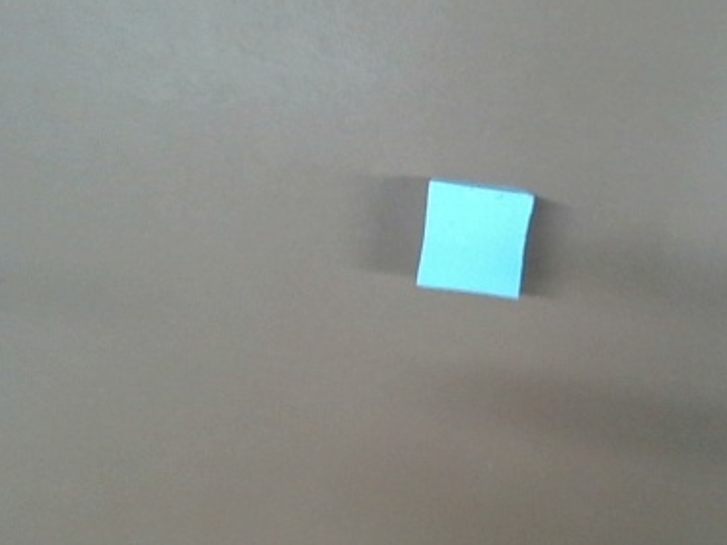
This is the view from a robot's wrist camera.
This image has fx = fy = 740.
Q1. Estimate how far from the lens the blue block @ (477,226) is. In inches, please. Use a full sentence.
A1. From where the picture was taken, the blue block @ (477,226) is about 16.3 in away.

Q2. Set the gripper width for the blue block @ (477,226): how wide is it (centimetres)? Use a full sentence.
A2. Measured across, the blue block @ (477,226) comes to 5.6 cm.

